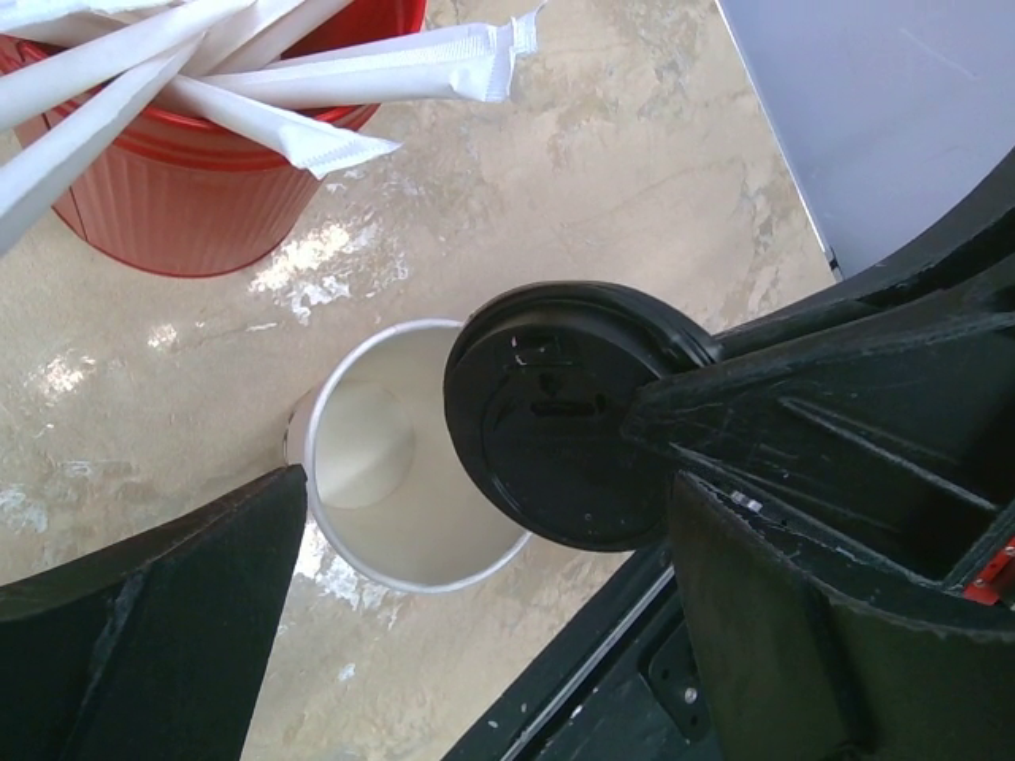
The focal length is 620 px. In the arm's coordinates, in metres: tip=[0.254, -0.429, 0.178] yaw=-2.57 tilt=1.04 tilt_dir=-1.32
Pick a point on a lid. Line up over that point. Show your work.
Lid: at (563, 416)
Where the gripper would land: (326, 473)
Gap right in the picture ≈ 0.026 m
Gap up in the picture ≈ 0.018 m
Picture right, in the arm's axes = (cos(yaw), sin(yaw)) = (cos(-2.57), sin(-2.57)) = (-0.841, -0.541)
Picture up, in the arm's axes = (-sin(yaw), cos(yaw)) = (0.541, -0.841)
Move = gap right × picture right + gap up × picture up = 0.026 × (-0.841, -0.541) + 0.018 × (0.541, -0.841) = (-0.012, -0.029) m
New position = tip + move = (0.254, -0.429) + (-0.012, -0.029) = (0.242, -0.458) m
Distance to move = √((-0.012)² + (-0.029)²) = 0.031 m
Lined up already (within 0.02 m)? 0.031 ≥ 0.02, so no
